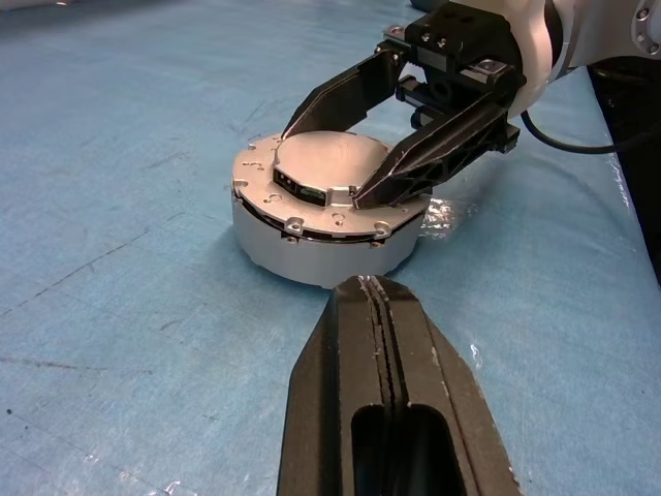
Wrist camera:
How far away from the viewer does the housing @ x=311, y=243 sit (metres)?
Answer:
Roughly 0.166 m from the viewpoint.
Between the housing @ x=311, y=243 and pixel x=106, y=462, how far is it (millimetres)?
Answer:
My estimate is 102 mm.
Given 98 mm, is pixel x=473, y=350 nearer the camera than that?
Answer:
no
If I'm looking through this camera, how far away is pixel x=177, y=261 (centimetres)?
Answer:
It's roughly 19.3 cm from the lens.
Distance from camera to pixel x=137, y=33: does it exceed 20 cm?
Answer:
yes
